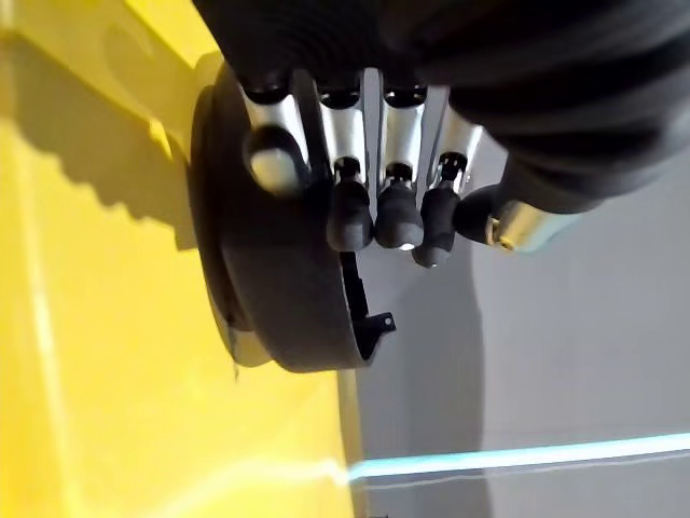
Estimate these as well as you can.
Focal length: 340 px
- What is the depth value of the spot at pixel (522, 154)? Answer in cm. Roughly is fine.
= 6
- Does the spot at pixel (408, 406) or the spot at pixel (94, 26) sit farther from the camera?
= spot at pixel (408, 406)
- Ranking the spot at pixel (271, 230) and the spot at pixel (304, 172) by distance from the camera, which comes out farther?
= spot at pixel (271, 230)
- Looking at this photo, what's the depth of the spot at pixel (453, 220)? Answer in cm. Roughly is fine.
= 12
